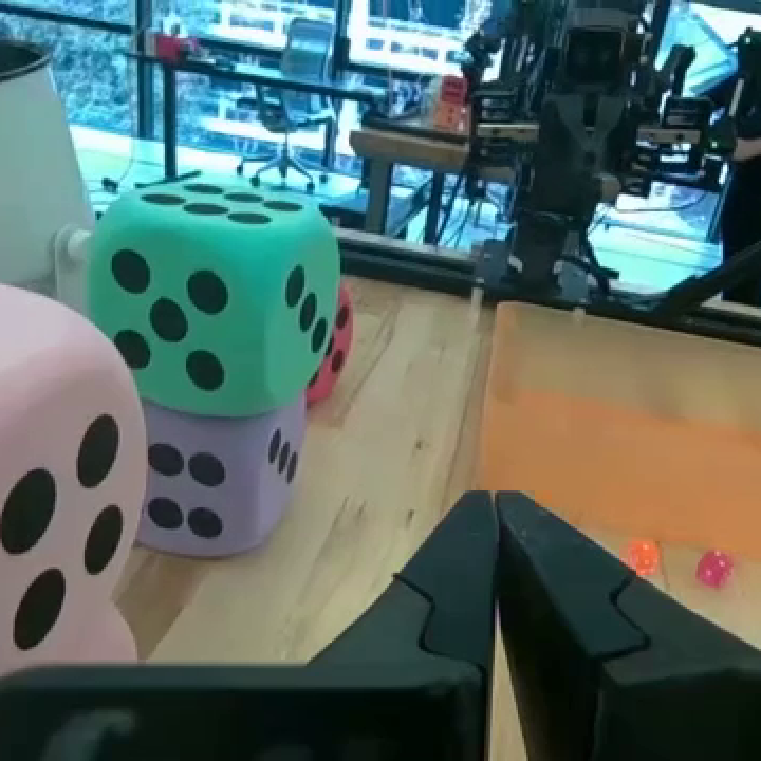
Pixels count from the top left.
> What movement along the gripper's own three axes takes its tips to the teal cube located at (214,254)?
I'd say 9 cm left, 2 cm up and 15 cm forward.
